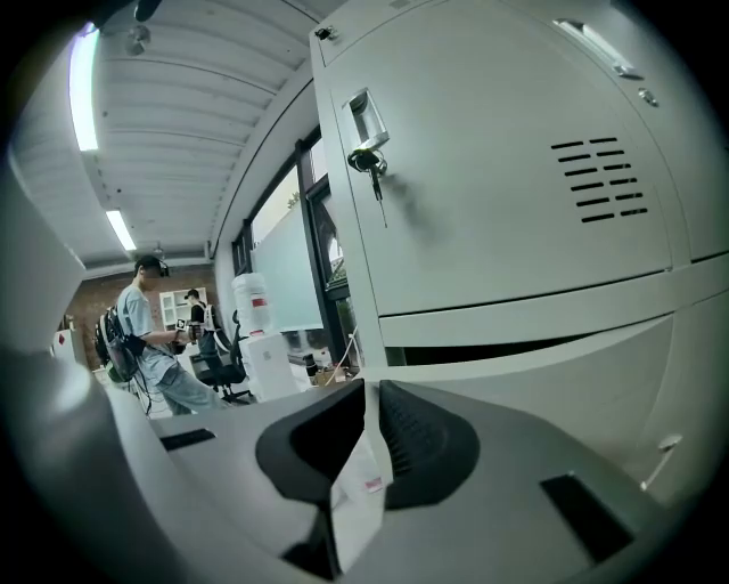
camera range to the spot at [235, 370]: 180 cm.
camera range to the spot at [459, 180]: 12 cm.
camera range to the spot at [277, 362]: 124 cm.
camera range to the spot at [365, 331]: 20 cm.
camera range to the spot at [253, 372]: 112 cm.
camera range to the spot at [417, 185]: 14 cm.
